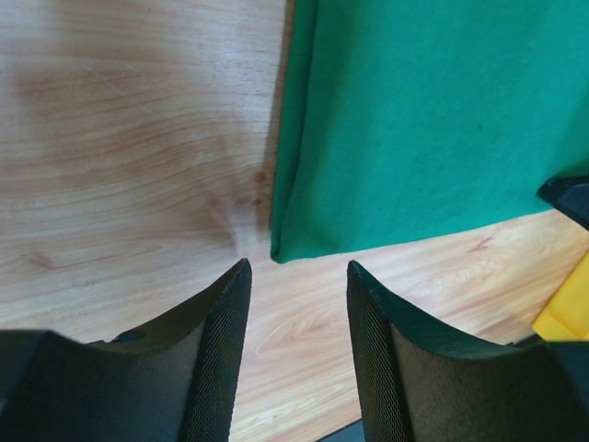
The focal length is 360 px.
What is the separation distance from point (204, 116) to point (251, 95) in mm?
17

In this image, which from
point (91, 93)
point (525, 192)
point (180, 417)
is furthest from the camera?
point (525, 192)

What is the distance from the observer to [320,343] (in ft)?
0.76

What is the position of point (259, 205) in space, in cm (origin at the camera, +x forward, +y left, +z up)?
(14.6, 1.7, 0.7)

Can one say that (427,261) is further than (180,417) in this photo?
Yes

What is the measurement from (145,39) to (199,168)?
4.2 cm

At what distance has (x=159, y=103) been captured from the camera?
0.11m

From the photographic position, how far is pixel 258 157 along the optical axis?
0.436 feet

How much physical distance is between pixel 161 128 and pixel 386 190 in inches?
3.63

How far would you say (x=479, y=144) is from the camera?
0.17 metres

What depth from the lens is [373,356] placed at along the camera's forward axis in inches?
3.77

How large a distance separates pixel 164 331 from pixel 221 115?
0.07m

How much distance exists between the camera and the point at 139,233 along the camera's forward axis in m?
0.13

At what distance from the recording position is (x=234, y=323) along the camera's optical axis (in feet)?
0.36

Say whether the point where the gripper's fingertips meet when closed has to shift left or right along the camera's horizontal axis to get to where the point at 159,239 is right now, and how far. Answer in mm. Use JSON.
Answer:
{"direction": "left", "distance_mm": 51}

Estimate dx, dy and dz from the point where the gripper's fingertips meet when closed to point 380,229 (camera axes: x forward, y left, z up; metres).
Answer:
(0.016, -0.038, 0.018)

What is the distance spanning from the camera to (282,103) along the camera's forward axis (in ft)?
0.41

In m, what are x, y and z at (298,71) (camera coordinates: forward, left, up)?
(0.119, 0.001, 0.050)

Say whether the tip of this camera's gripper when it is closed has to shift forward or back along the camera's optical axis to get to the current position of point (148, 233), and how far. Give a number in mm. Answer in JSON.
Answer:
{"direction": "back", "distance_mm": 20}

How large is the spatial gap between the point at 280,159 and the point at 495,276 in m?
0.26

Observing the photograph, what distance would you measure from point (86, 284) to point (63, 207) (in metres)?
0.03

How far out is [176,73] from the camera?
0.10m

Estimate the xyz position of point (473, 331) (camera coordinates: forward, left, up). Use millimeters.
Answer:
(359, -174, -108)

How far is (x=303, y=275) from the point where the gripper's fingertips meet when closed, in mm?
36

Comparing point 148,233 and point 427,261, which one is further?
point 427,261

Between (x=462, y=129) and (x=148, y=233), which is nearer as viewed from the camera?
(x=148, y=233)

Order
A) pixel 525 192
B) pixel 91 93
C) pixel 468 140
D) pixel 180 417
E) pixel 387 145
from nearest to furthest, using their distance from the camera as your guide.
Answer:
pixel 180 417, pixel 91 93, pixel 387 145, pixel 468 140, pixel 525 192
